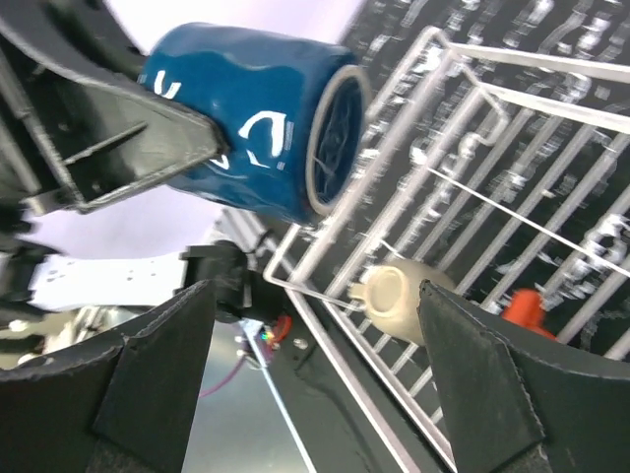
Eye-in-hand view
If pixels are streamed from the bottom row upward, does the beige mug at (390, 291) arrive after the dark blue mug at (287, 99)? No.
To shift a zoomed-in viewing window from the dark blue mug at (287, 99) over to the beige mug at (390, 291), would the window move right or left? Right.
Suppose the dark blue mug at (287, 99) and the beige mug at (390, 291) traded spots. Would the dark blue mug at (287, 99) then be nearer the camera than the beige mug at (390, 291)? No.
Taking x as the pixel column, increasing rightward, which object would argmax over x return: the beige mug at (390, 291) or the dark blue mug at (287, 99)? The beige mug.
To look directly at the dish rack at (465, 163), should a person sharing the camera's viewpoint turn right or left? Right.
A person stands in front of the camera, facing it. Which of their hands, left or right, is nearer to the dish rack at (465, 163)? Left.
